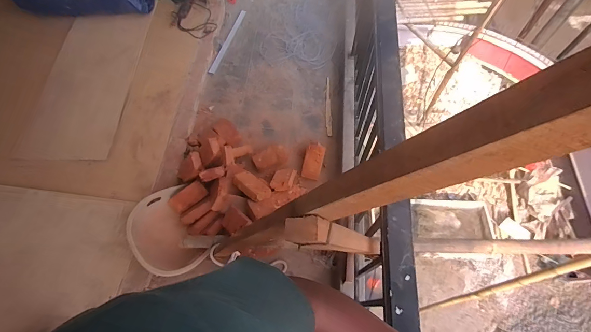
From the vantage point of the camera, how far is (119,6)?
207.3 cm

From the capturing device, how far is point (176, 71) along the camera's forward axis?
201.6 centimetres

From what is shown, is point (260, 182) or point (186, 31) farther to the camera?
point (186, 31)

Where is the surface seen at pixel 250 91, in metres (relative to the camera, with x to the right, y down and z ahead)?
(-0.301, -0.494, 1.982)

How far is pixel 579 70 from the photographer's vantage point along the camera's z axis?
0.174 m

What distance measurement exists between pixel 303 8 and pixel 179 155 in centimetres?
139.1

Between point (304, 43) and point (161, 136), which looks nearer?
point (161, 136)

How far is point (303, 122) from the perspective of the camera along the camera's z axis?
187.7cm

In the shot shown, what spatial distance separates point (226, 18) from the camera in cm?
214.5

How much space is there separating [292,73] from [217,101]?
53.3 centimetres

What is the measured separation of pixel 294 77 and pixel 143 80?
1.024 m

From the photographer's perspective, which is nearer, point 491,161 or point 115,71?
point 491,161

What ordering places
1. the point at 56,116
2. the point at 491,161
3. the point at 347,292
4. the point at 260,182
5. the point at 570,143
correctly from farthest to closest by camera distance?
1. the point at 56,116
2. the point at 260,182
3. the point at 347,292
4. the point at 491,161
5. the point at 570,143

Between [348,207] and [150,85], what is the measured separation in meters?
1.966

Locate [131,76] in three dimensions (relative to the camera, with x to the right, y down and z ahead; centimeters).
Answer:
(-112.8, -61.6, 203.8)

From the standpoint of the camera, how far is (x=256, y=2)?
2.196 m

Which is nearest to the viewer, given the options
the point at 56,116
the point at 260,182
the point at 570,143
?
the point at 570,143

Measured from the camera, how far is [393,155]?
310 millimetres

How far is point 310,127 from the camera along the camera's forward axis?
1865 mm

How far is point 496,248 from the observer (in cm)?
134.4

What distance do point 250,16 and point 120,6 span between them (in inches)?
35.52

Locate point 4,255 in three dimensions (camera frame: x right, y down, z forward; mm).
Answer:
(-1573, 482, 1633)

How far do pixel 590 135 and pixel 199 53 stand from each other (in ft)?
7.160
